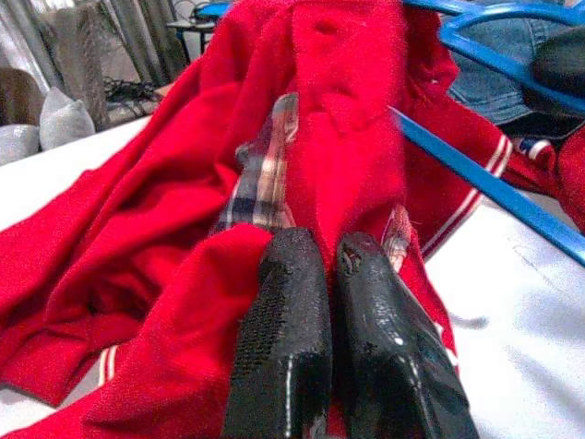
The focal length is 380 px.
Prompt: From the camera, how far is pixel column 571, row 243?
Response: around 9.1 centimeters

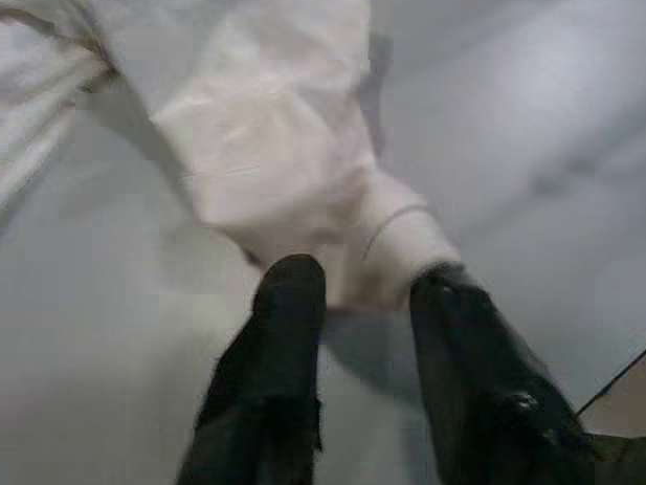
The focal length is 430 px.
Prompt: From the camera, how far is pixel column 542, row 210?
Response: around 18.1 centimeters

